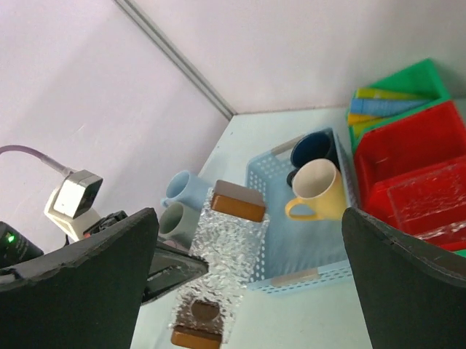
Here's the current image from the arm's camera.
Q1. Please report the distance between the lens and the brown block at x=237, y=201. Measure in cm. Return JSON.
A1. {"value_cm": 33.7}

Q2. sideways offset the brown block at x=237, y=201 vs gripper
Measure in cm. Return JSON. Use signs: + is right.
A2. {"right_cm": -1.3}

